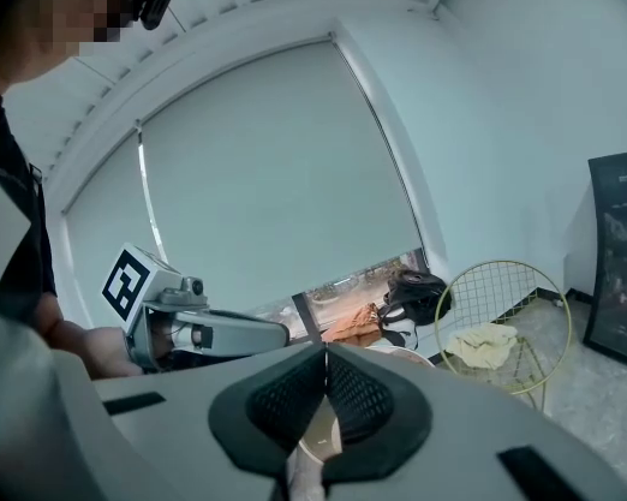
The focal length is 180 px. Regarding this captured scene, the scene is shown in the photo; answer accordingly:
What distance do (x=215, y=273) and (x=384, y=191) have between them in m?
1.226

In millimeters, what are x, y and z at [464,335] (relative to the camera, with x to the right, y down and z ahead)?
(609, 348, 556)

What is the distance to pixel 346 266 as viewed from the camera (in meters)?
1.115

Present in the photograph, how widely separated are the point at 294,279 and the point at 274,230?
33.1cm

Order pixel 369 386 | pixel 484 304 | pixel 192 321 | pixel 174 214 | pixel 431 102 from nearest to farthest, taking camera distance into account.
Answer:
pixel 369 386, pixel 192 321, pixel 431 102, pixel 484 304, pixel 174 214

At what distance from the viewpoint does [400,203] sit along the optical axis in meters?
1.068

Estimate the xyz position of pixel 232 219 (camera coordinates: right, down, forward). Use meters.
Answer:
(-0.518, -0.200, 1.116)

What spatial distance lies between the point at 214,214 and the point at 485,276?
1828 millimetres

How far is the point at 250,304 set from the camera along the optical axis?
3.814 ft

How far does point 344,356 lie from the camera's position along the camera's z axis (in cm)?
8.8

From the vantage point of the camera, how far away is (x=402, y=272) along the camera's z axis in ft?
3.558

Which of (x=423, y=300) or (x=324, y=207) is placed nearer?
(x=423, y=300)

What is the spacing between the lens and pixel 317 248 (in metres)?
1.111

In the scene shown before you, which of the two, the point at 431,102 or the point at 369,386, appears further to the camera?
the point at 431,102

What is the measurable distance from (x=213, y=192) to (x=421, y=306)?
145.6cm

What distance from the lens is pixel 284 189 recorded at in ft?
3.568

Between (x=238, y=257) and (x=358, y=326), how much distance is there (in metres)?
0.864

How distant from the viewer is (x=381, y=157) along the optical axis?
41.28 inches

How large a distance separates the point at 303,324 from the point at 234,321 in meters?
1.285

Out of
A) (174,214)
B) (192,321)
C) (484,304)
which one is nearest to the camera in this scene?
(192,321)

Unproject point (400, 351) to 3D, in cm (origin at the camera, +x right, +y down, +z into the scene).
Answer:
(41.8, 49.3, 75.4)

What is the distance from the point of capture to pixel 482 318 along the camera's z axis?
914 mm

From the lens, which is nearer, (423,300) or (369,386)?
(369,386)
